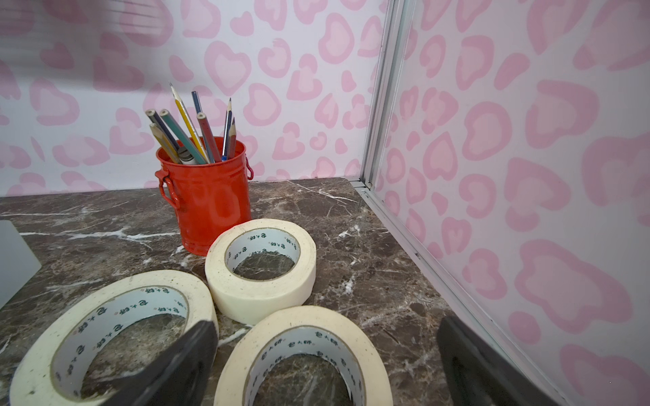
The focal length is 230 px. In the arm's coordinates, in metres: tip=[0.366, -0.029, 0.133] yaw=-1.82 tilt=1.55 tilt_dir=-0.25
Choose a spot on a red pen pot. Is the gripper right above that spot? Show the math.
Red pen pot: pixel (208, 200)
Going straight down, the gripper lands: below the picture
Error right in the picture ≈ -0.125 m
Error up in the picture ≈ 0.161 m
Picture right, in the arm's axes = (cos(yaw), sin(yaw)) = (cos(-1.82), sin(-1.82)) = (-0.247, -0.969)
Picture up, in the arm's axes = (-sin(yaw), cos(yaw)) = (0.969, -0.247)
Move = error right · picture right + error up · picture up = -0.125 · (-0.247, -0.969) + 0.161 · (0.969, -0.247) = (0.187, 0.081) m
New position = tip + move = (0.366, -0.029) + (0.187, 0.081) = (0.553, 0.052) m
Distance to move = √(0.187² + 0.081²) = 0.204 m
Lined up (within 0.02 m)? 0.204 ≥ 0.02, so no
